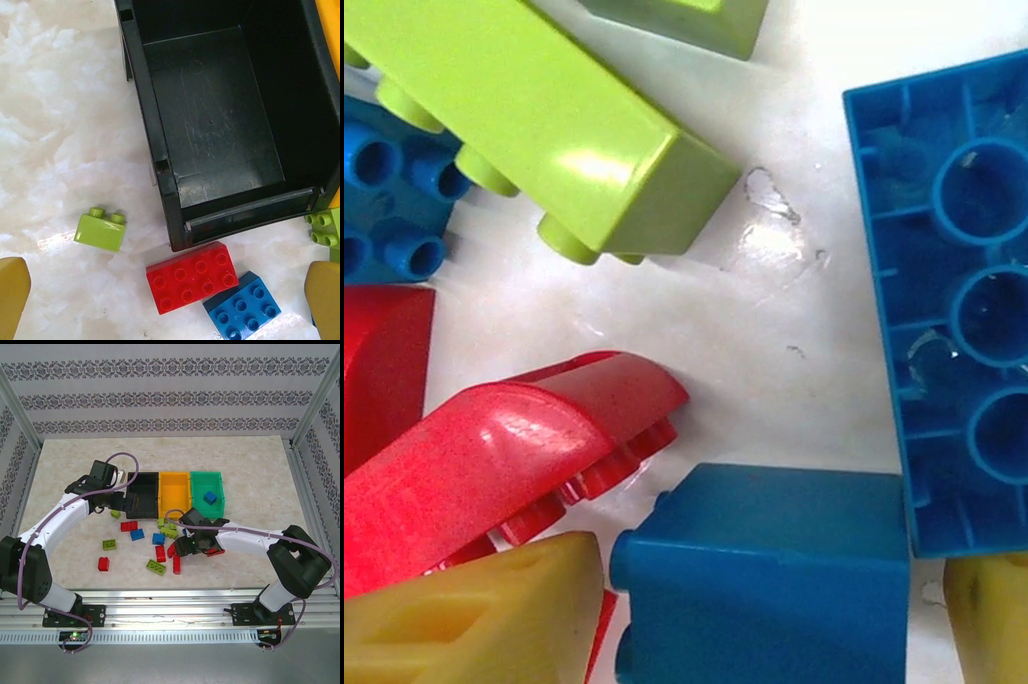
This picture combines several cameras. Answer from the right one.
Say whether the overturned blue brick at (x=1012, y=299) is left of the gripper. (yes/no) No
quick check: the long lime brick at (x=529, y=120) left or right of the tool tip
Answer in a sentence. The side of the gripper that the long lime brick at (x=529, y=120) is on is the left.
